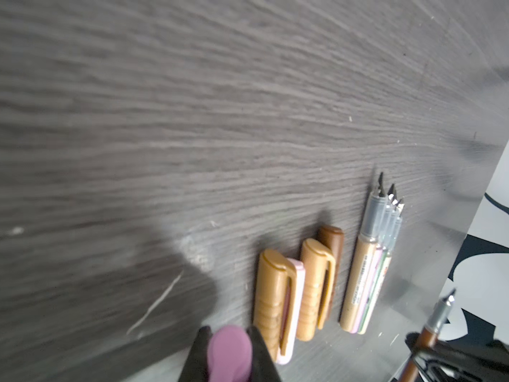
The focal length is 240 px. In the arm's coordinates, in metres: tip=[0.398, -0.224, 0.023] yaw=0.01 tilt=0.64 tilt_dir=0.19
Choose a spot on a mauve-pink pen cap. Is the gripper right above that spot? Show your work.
Mauve-pink pen cap: at (228, 357)
Going straight down, the gripper lands at: (210, 326)
Error right in the picture ≈ -0.013 m, ignoring height (the point only appears right of the landing spot because of the viewpoint)
Error up in the picture ≈ 0.021 m, ignoring height (the point only appears below the landing spot because of the viewpoint)
Picture right, in the arm's axes = (cos(yaw), sin(yaw)) = (cos(0.01), sin(0.01)) = (1.000, 0.010)
Picture up, in the arm's axes = (-sin(yaw), cos(yaw)) = (-0.010, 1.000)
Move = error right · picture right + error up · picture up = -0.013 · (1.000, 0.010) + 0.021 · (-0.010, 1.000) = (-0.013, 0.021) m
Goal = tip + move = (0.398, -0.224) + (-0.013, 0.021) = (0.385, -0.203) m
Distance to move = √((-0.013)² + 0.021²) = 0.025 m
Lined up (within 0.02 m)? 0.025 ≥ 0.02, so no
